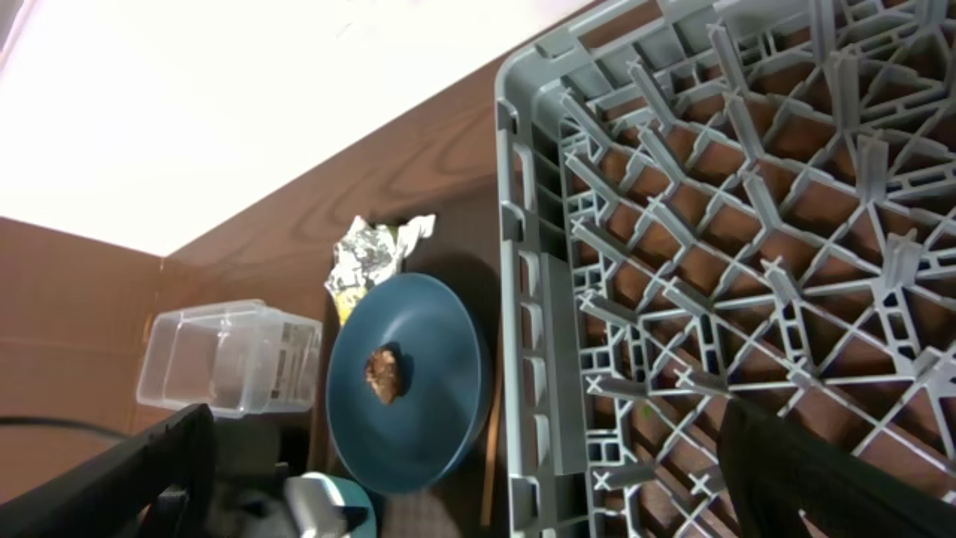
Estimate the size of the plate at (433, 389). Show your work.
Real size ≈ 19.9 cm
Edges: (395, 492), (422, 274)
Apparent size = sqrt((422 - 395)^2 + (492 - 274)^2) = 220 px
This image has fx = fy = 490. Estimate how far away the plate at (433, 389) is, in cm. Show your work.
Distance = focal length * real size / apparent size = 490 * 19.9 / 220 = 44.3 cm
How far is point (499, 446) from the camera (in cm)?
42.1
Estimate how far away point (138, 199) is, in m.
0.830
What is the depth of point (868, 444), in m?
0.269
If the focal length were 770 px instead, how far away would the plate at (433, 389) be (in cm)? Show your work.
Distance = focal length * real size / apparent size = 770 * 19.9 / 220 = 69.6 cm
